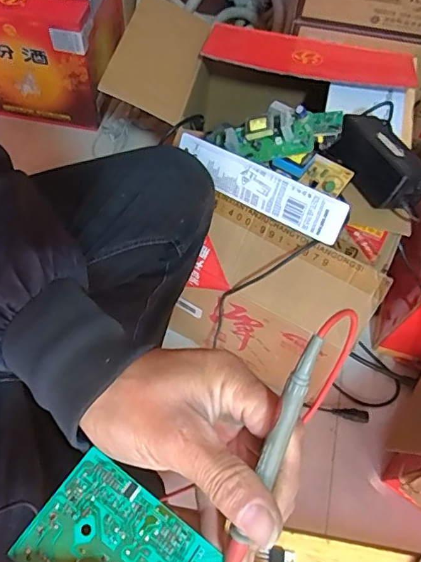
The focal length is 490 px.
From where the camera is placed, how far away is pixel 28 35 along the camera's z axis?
96.2 centimetres

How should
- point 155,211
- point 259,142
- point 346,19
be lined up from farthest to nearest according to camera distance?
point 346,19 > point 259,142 > point 155,211

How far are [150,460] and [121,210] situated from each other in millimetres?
359

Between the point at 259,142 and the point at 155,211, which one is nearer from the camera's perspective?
the point at 155,211

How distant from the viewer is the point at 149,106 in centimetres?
80.4

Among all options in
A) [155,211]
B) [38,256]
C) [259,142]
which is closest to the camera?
[38,256]

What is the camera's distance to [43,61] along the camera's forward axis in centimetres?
101.8

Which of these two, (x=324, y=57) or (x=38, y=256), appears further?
(x=324, y=57)

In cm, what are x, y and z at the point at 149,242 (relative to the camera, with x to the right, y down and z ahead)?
(-7.8, -4.5, 57.3)

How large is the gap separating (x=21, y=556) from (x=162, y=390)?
124 mm

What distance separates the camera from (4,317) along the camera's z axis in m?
0.27

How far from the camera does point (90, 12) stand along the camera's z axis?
98.5 cm

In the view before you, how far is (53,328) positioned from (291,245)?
41.1cm

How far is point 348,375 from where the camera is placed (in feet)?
3.08

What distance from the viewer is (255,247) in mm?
659

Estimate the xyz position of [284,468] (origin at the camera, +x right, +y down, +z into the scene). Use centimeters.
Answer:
(3.3, 9.1, 24.2)

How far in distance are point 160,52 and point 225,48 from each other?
0.12 metres

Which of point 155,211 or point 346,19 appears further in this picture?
point 346,19

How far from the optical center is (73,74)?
1034 millimetres

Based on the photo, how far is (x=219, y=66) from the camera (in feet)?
2.94

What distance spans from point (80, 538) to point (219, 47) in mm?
867

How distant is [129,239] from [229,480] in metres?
0.37

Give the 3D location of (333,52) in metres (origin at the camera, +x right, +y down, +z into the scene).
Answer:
(0.218, -0.426, 0.954)
